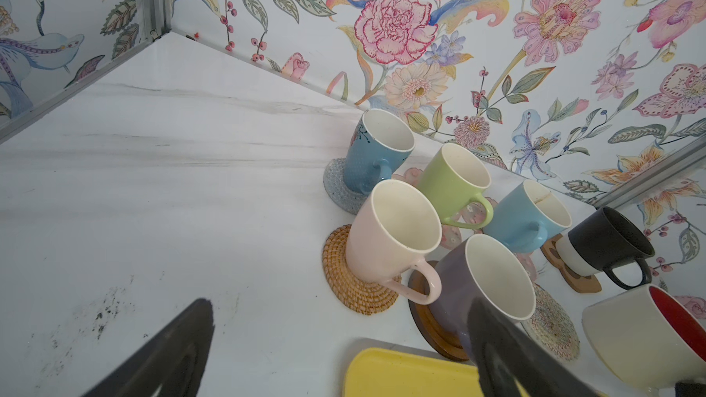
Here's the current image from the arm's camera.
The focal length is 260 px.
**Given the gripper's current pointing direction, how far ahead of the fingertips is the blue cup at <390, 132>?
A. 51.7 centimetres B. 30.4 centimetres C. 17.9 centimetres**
B

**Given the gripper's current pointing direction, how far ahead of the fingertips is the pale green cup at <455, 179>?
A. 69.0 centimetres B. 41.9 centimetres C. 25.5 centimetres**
C

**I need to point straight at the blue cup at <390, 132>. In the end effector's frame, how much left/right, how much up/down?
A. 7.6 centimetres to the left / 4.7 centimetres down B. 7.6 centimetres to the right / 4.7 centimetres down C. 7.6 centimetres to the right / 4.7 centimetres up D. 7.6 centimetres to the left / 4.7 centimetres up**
B

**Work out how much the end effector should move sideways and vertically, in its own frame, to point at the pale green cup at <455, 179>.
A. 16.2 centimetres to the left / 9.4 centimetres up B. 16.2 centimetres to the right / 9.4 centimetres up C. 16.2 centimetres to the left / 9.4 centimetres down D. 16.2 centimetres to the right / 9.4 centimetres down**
D

